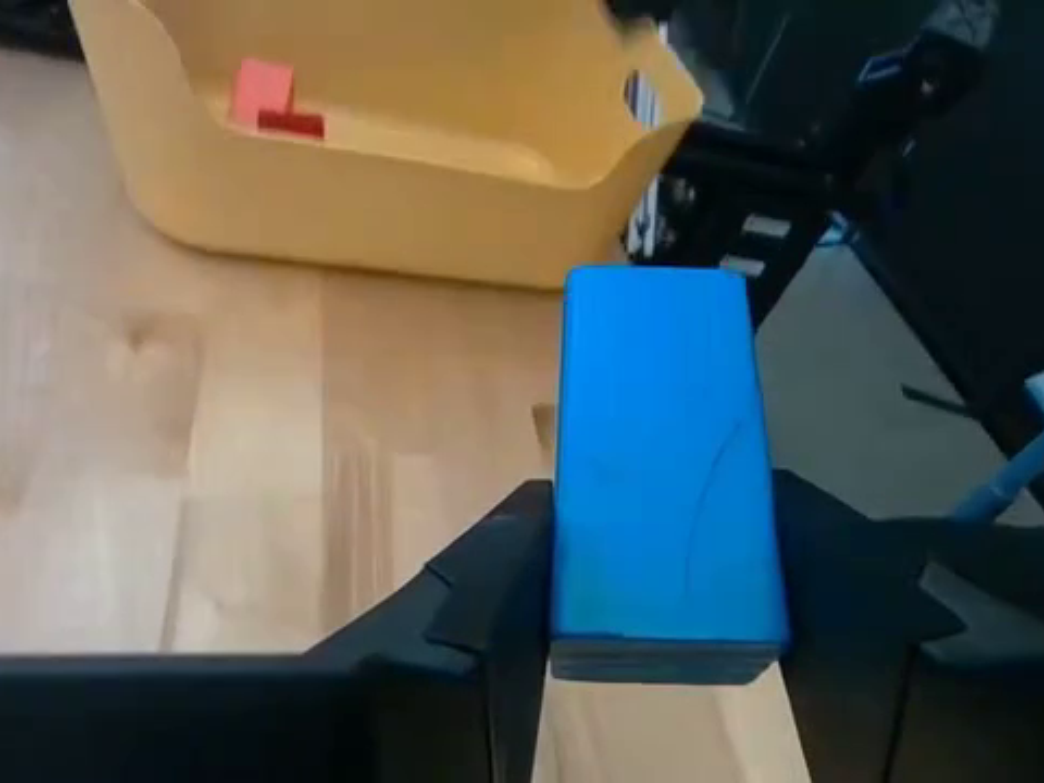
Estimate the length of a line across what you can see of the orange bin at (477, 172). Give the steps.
Actual size ≈ 24.4 cm
Opposite edges: (114, 143), (675, 143)
Apparent size = 675 - 114 = 561 px
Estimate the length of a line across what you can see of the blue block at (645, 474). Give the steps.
Actual size ≈ 2.8 cm
Opposite edges: (557, 474), (768, 474)
Apparent size = 768 - 557 = 211 px
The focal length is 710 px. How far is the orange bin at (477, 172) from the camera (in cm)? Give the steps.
Depth = focal length · actual size / apparent size = 710 · 24.4 / 561 = 30.9 cm
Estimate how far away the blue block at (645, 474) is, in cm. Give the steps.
Depth = focal length · actual size / apparent size = 710 · 2.8 / 211 = 9.4 cm
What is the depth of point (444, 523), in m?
0.274
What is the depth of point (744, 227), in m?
0.593
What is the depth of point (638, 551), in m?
0.089
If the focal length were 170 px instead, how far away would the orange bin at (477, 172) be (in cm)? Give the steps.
Depth = focal length · actual size / apparent size = 170 · 24.4 / 561 = 7.4 cm
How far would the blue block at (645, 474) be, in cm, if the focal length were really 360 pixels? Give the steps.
Depth = focal length · actual size / apparent size = 360 · 2.8 / 211 = 4.8 cm
